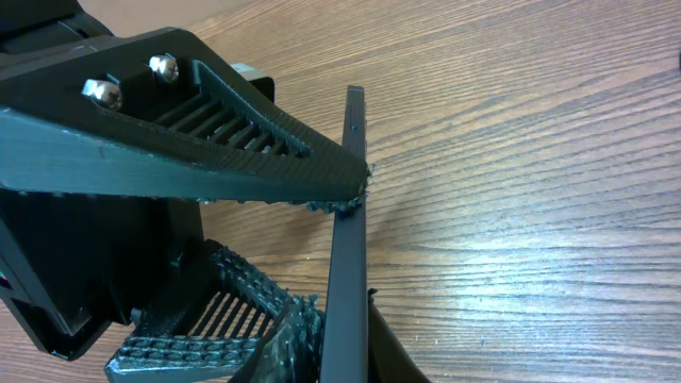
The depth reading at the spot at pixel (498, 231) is 0.243 m.
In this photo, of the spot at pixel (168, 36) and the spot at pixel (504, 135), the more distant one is the spot at pixel (504, 135).
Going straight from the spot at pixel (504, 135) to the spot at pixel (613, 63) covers 0.097 m.
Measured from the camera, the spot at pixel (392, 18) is 0.374 m away.
